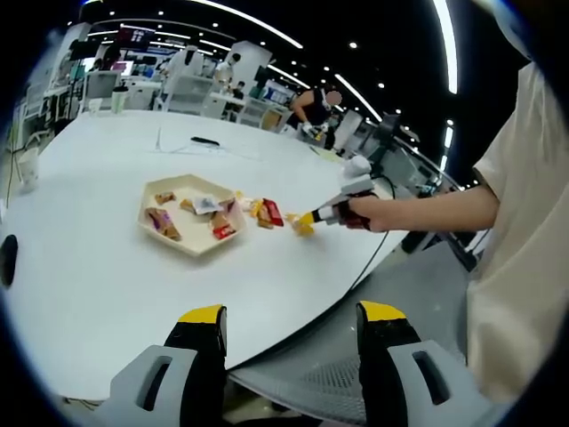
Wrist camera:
What depth would a depth sensor at the camera report for the point at (152, 229)? Report lengths in centimetres. Round it.

around 23cm

The point at (331, 352): less than 10cm from camera?

no

The point at (422, 213) is it farther from camera than the point at (293, 60)?

no

Estimate the camera's range to the point at (386, 238). Report lengths in centimetres. Round it.

around 70cm

what's the gap in depth from the point at (149, 184) to the point at (396, 280)
Report lengths in centimetres. Round it.

around 8cm

